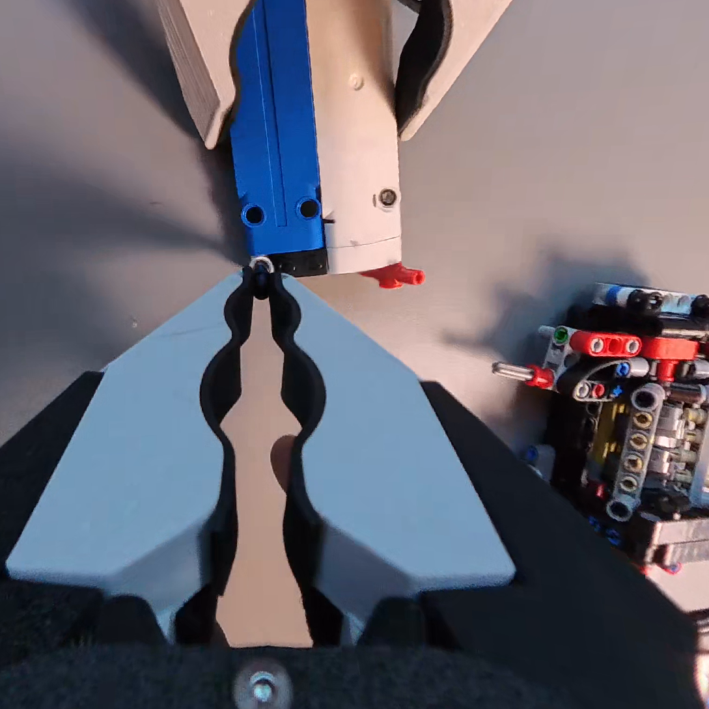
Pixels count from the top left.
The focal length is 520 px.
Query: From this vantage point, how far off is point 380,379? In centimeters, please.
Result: 9.7 centimeters.
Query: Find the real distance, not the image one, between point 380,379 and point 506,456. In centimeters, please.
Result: 2.4 centimeters.
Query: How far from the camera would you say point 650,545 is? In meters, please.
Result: 0.192 meters.
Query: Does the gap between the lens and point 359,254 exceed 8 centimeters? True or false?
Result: True.
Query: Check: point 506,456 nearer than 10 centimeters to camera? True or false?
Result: True.
